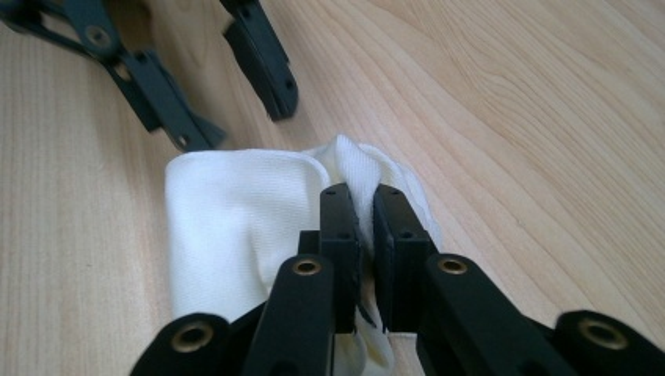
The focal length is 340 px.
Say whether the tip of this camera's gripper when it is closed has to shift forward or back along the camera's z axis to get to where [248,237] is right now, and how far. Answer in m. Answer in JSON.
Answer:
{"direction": "back", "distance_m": 0.022}

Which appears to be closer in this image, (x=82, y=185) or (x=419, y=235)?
(x=419, y=235)

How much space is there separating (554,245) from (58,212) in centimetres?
20.5

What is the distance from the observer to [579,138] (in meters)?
0.180

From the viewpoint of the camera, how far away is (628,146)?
181 mm

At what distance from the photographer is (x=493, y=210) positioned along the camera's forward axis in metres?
0.153

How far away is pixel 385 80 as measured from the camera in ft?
0.607

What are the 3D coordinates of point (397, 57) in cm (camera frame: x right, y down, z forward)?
(3.8, -7.5, 19.5)

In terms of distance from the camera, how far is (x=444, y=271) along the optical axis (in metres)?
0.066

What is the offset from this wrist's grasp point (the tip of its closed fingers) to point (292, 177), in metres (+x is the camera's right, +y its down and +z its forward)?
(-0.020, -0.009, -0.018)

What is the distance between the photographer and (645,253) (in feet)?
0.493

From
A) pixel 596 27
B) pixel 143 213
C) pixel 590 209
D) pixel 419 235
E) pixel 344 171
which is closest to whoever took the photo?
pixel 419 235

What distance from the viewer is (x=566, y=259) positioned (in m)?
0.145

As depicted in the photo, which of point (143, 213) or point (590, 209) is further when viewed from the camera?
point (590, 209)

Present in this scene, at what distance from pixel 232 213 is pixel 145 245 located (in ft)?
0.200

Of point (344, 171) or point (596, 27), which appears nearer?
point (344, 171)

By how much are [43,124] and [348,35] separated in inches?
6.29

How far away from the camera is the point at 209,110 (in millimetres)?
163

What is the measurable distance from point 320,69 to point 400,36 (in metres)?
0.058

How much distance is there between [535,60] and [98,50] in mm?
225

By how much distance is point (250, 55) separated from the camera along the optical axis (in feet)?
0.412

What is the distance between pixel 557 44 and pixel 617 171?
0.096m

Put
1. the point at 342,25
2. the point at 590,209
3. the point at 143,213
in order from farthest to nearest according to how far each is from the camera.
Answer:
the point at 342,25 > the point at 590,209 > the point at 143,213

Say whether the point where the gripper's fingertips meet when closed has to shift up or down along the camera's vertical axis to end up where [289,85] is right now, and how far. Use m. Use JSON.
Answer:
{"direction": "up", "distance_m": 0.045}

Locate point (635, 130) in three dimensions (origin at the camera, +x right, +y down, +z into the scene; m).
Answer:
(0.168, -0.031, 0.187)

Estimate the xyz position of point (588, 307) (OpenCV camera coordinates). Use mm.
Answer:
(103, 48, 136)

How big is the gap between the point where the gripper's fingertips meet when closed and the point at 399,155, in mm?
59
